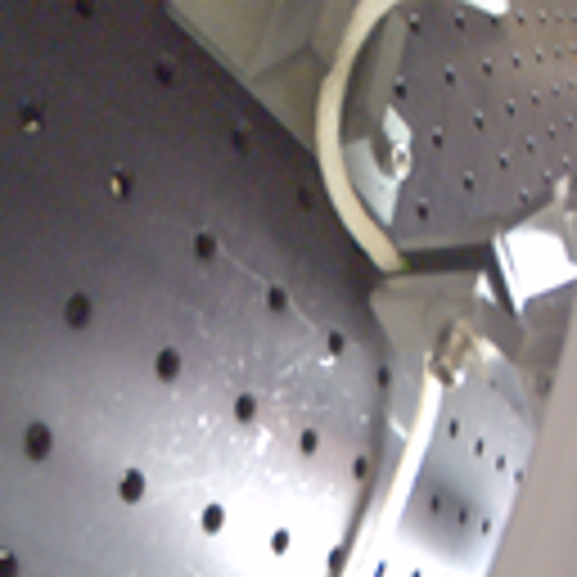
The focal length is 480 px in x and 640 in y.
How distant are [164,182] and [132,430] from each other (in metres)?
0.046

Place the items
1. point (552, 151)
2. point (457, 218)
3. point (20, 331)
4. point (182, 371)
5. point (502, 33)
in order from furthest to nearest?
1. point (552, 151)
2. point (502, 33)
3. point (457, 218)
4. point (182, 371)
5. point (20, 331)

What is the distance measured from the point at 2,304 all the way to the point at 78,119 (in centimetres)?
3.6

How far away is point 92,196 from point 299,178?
0.060 meters

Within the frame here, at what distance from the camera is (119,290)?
10.5 cm

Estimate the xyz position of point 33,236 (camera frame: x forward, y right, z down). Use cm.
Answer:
(9.3, -5.7, -0.9)

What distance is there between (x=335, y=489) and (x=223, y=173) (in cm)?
8.2

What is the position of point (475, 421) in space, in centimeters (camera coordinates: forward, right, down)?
(19.6, 8.1, 4.3)

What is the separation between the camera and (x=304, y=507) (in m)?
0.139

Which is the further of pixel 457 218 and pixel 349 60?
pixel 457 218

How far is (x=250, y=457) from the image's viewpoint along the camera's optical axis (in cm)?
12.7

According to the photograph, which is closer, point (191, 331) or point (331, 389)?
point (191, 331)

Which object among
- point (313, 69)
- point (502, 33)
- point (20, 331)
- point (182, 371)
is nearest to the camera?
point (20, 331)

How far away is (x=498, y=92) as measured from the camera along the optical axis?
0.675 ft

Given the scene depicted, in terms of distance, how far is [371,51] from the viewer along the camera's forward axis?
0.118 metres

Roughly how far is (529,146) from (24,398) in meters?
0.246

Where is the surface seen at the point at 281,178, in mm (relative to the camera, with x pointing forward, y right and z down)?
(132, -3, -24)

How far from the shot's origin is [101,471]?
10.3cm

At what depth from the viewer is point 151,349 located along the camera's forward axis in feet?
0.362

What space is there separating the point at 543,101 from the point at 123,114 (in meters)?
0.234

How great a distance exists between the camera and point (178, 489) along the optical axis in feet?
0.376

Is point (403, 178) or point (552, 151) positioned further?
point (552, 151)

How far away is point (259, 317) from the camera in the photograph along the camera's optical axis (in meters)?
0.128
